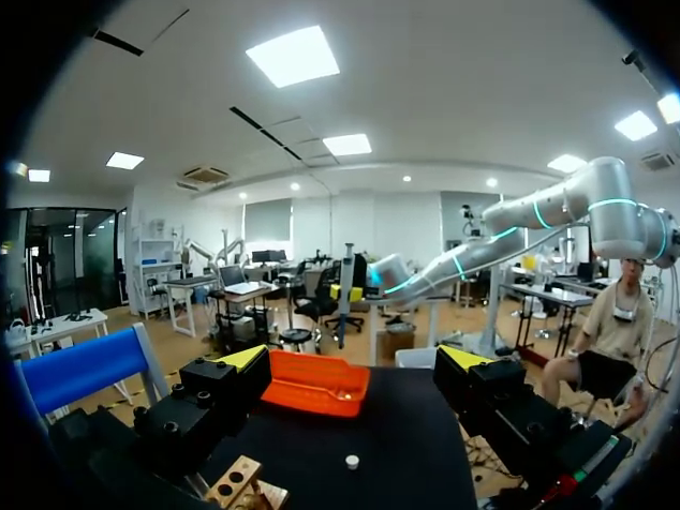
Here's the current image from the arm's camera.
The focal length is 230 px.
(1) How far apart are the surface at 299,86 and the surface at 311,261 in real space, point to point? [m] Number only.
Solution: 3.38
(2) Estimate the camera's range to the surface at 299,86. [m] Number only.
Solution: 1.64
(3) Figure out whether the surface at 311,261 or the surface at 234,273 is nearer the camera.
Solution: surface at 234,273
